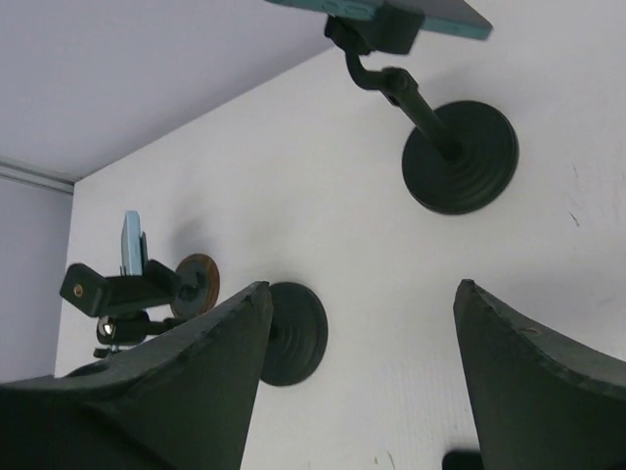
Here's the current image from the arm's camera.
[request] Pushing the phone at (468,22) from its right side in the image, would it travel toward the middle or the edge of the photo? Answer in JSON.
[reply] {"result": "the middle"}
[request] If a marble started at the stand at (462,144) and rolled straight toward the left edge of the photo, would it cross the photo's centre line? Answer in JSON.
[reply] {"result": "yes"}
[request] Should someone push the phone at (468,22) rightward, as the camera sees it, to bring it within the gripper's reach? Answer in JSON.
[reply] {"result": "no"}
